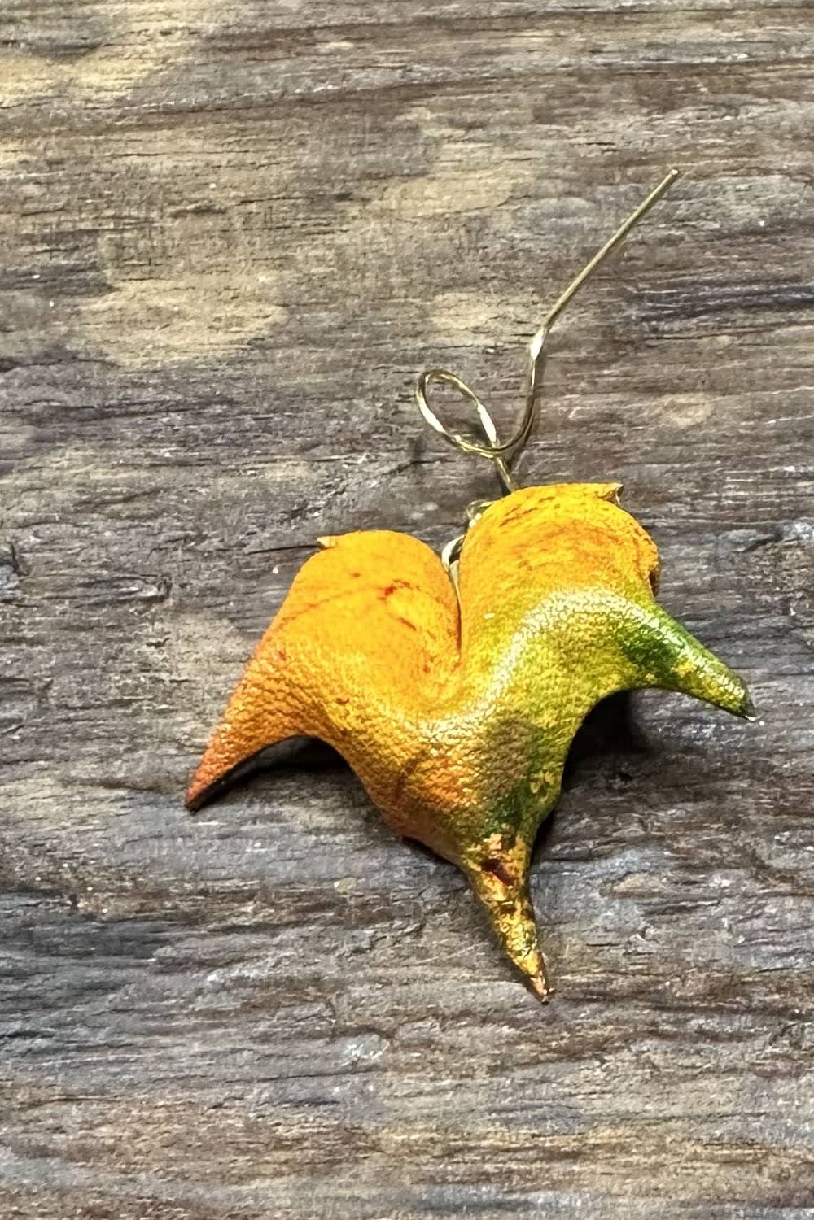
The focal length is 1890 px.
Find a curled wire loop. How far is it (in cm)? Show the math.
Location: (532, 371)
Opposite edges: (455, 539), (671, 170)
Apparent span = √((671 − 455)² + (539 − 170)²) = 428 px
True span ≈ 3.2 cm
Distance = focal length × true span / apparent span = 1890 × 3.2 / 428 = 14.1 cm
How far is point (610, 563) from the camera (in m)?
0.126
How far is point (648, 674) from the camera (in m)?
0.124
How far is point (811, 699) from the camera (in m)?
0.135
